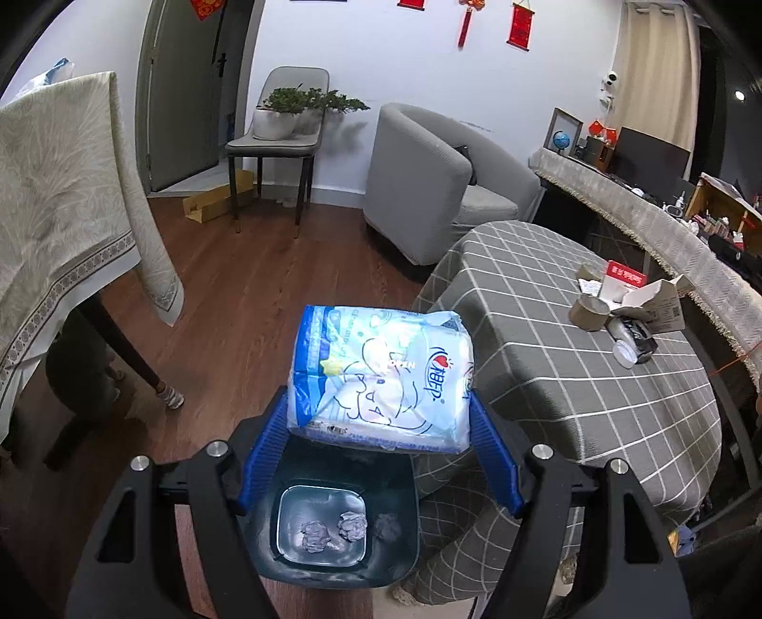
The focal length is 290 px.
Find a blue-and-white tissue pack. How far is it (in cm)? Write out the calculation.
Location: (385, 379)
Opposite edges: (289, 374), (470, 383)
Size in the image = sqrt((470 - 289)**2 + (383 - 374)**2) = 181 px
True size ~ 6.9 cm
Depth = focal length * true size / size in the image = 290 * 6.9 / 181 = 11.1 cm
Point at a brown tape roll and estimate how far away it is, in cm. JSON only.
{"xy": [588, 312], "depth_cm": 22.6}
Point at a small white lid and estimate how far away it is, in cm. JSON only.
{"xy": [625, 355], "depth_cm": 20.9}
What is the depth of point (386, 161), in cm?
105.9
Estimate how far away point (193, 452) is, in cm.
52.0
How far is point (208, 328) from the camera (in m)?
0.80
